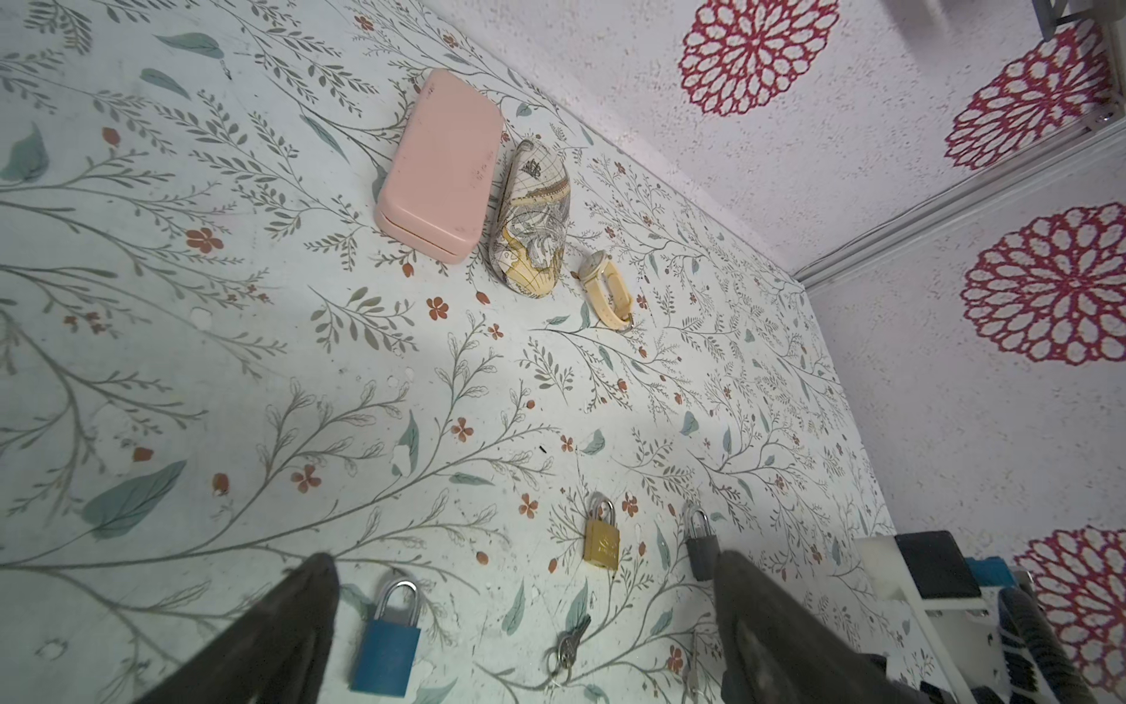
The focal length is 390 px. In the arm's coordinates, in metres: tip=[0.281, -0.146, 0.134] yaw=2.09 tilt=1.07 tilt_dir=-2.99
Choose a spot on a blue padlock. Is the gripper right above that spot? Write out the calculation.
Blue padlock: at (387, 640)
Going straight down, the gripper lands at: (374, 578)
Gap right in the image: about 0.008 m
Gap up in the image: about -0.023 m
Image right, in the arm's axes = (cos(yaw), sin(yaw)) = (cos(2.09), sin(2.09)) = (-0.496, 0.868)
Image up, in the arm's axes = (-sin(yaw), cos(yaw)) = (-0.868, -0.496)
Move = gap right * image right + gap up * image up = 0.008 * (-0.496, 0.868) + (-0.023) * (-0.868, -0.496) = (0.016, 0.018) m
New position = tip + move = (0.281, -0.146) + (0.016, 0.018) = (0.297, -0.128) m
Length of the move = sqrt(0.016^2 + 0.018^2) = 0.024 m
Lined up (within 0.02 m)? 0.024 >= 0.02, so no
